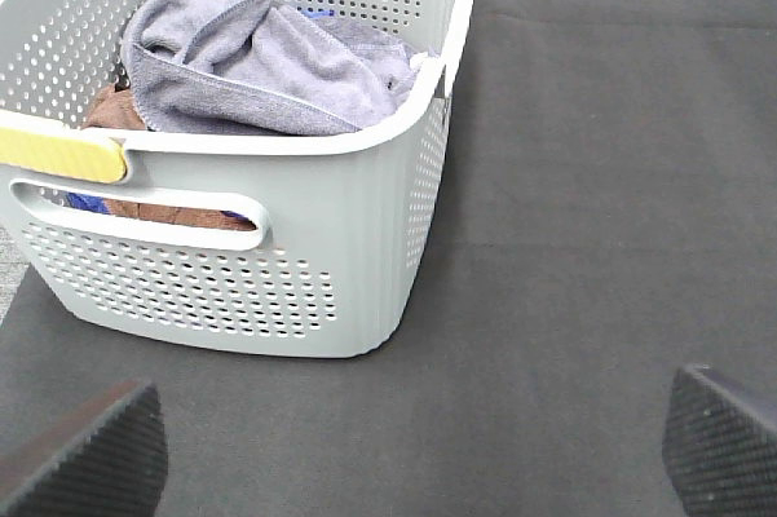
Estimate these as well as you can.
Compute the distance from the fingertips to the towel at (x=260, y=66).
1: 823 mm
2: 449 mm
2
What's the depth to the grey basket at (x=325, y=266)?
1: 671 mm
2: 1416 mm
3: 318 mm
3
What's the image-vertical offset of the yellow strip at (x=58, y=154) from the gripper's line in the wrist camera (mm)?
17 mm up
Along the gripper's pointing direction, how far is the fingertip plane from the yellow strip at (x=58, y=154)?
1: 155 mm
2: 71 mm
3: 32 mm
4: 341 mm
1
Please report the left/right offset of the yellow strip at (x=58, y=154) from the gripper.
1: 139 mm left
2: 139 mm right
1
